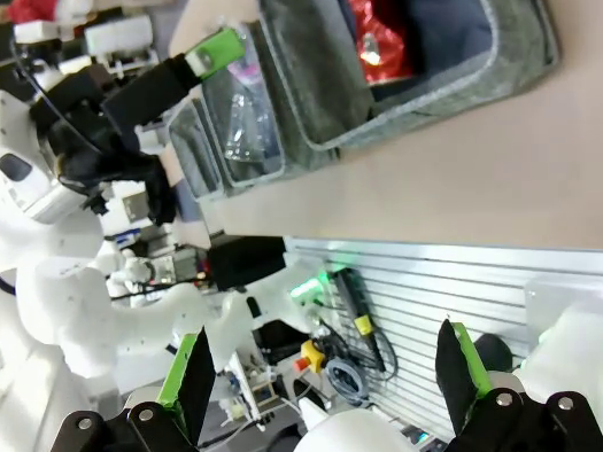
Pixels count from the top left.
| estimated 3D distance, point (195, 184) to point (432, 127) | 82.1 cm |
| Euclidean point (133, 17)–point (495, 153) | 534.0 cm |
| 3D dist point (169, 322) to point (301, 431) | 228.0 cm |
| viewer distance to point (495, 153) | 35.0 cm |
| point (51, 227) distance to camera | 33.2 cm |
